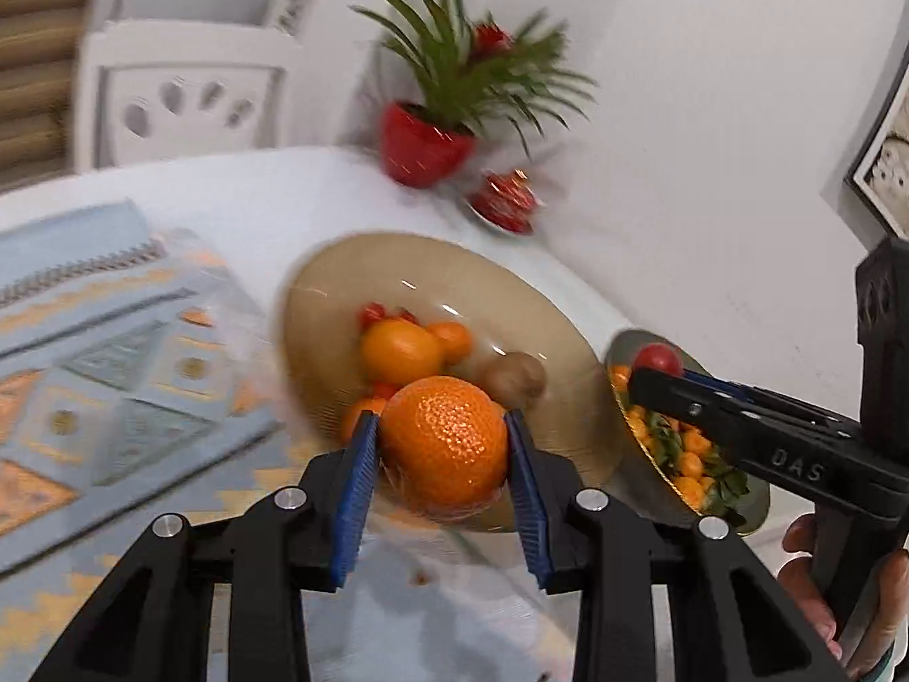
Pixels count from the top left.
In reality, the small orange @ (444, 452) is 0.03 m wide.
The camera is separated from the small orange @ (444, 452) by 0.10 m.
